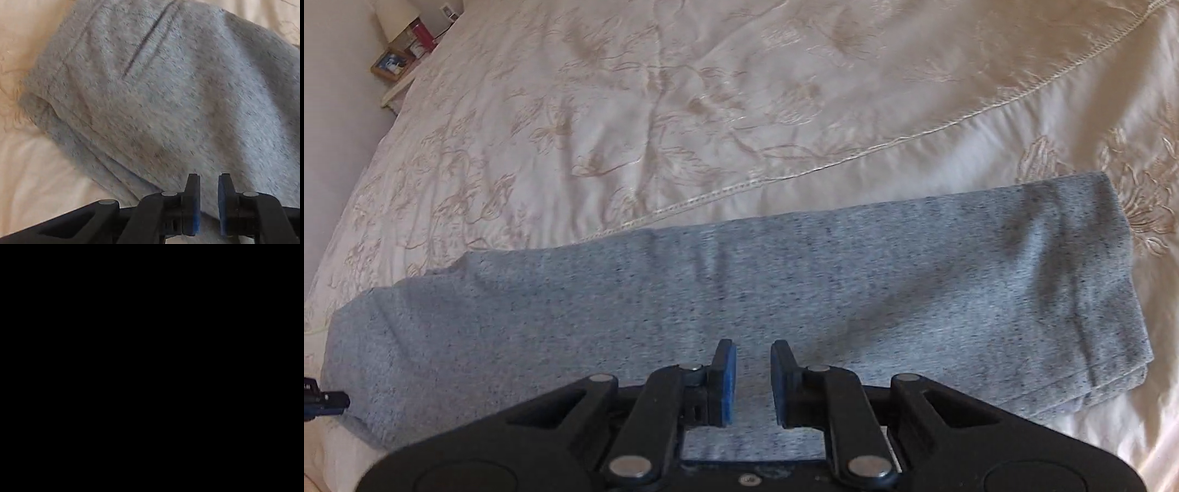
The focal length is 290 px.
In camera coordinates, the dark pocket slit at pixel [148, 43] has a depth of 0.244 metres.
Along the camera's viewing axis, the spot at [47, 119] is 0.266 metres out.
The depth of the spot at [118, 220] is 0.092 metres.
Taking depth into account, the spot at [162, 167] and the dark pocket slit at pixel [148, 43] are 0.108 metres apart.
